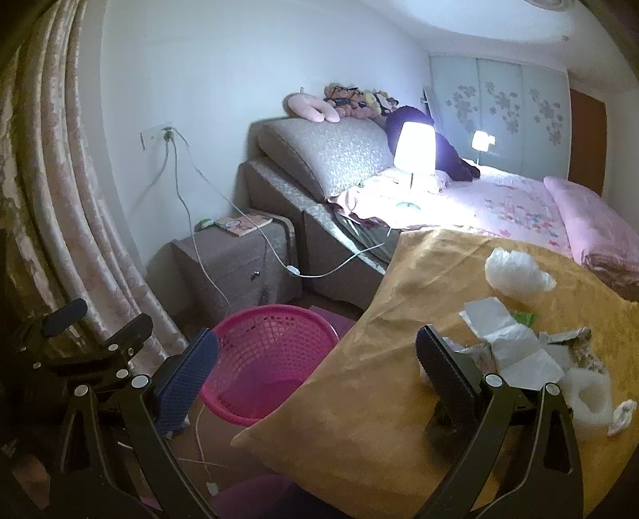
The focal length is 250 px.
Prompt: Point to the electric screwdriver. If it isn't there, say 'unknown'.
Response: unknown

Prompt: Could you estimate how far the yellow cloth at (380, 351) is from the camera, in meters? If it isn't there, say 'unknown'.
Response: Roughly 0.231 m

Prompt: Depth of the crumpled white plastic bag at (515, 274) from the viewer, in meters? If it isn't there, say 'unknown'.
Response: Roughly 0.237 m

